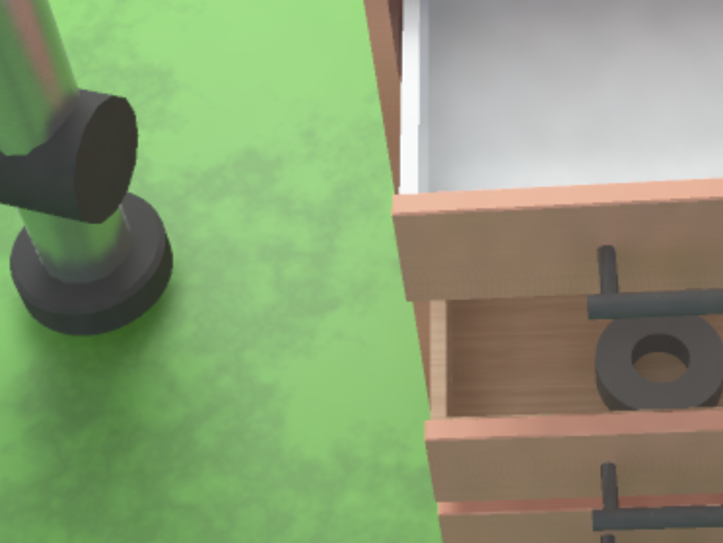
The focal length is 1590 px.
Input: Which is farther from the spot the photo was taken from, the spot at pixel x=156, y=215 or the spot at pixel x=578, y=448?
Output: The spot at pixel x=156, y=215 is deeper.
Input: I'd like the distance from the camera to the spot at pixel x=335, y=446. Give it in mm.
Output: I'd estimate 1088 millimeters.
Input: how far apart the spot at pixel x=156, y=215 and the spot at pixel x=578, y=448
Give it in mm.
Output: It comes to 479 millimeters.
